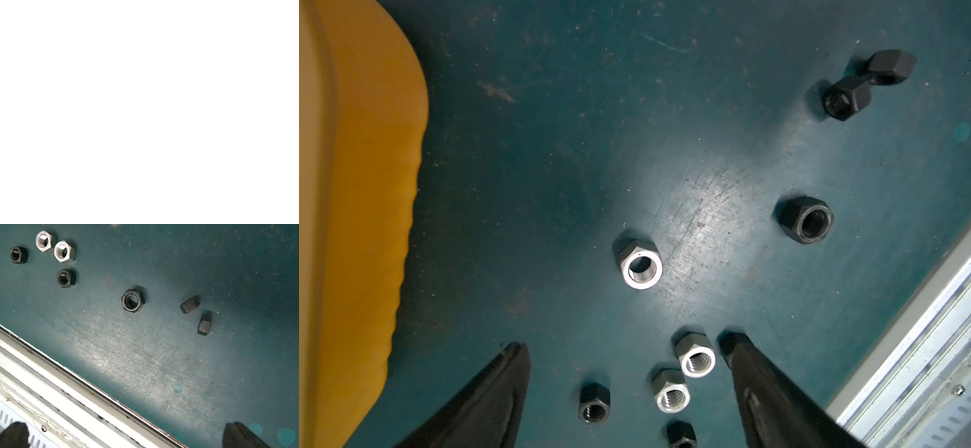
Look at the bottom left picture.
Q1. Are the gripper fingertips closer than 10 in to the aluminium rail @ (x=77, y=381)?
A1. Yep.

